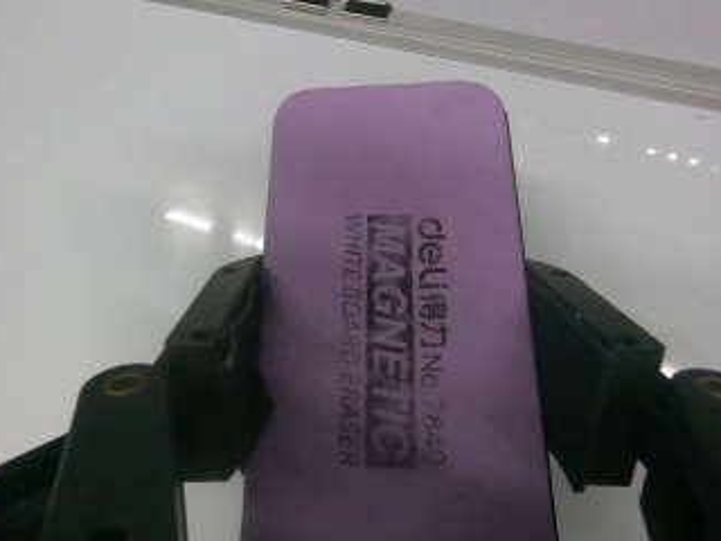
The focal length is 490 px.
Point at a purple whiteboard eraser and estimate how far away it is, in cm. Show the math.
Position in the image: (402, 449)
Edges: (264, 312), (526, 312)
Size in pixels = 526 - 264 = 262 px
Real size ≈ 4.4 cm
Distance = focal length * real size / size in pixels = 490 * 4.4 / 262 = 8.2 cm
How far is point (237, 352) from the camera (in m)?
0.072
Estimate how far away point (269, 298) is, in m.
0.086
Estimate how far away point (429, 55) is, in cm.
18.1
